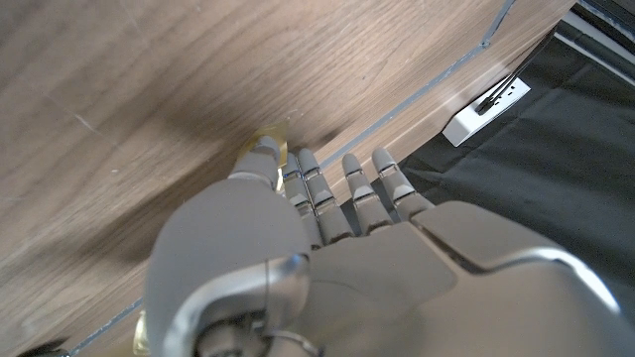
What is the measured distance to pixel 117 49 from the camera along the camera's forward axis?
7.3 centimetres

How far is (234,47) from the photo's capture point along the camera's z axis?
9.4 cm

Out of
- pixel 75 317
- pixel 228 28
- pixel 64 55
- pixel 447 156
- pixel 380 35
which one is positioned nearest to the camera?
pixel 64 55

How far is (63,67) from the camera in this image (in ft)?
0.23

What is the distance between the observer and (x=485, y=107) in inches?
16.57

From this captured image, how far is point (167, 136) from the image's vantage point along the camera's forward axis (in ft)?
0.36

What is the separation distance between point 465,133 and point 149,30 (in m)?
0.53

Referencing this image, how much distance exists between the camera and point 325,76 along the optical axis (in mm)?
142

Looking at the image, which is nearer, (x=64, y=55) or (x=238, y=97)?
(x=64, y=55)

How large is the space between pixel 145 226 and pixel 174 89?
0.11m

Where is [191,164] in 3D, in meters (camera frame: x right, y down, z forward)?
(-0.074, -0.011, 0.134)

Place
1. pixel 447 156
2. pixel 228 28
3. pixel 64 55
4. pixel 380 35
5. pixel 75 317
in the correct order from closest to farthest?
pixel 64 55 < pixel 228 28 < pixel 380 35 < pixel 75 317 < pixel 447 156

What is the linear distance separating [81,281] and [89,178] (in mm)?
111

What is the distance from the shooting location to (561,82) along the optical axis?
470 millimetres

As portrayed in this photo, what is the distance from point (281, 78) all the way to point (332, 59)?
36 mm

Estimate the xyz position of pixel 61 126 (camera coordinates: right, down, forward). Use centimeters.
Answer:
(-9.2, -1.9, 8.1)

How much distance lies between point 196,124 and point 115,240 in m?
0.10

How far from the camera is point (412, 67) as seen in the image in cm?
19.9

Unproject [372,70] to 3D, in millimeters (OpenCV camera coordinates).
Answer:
(45, -79, 167)

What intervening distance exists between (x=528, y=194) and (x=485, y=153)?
4.35 inches

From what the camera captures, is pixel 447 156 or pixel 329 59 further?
pixel 447 156

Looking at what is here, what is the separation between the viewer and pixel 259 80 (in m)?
0.12
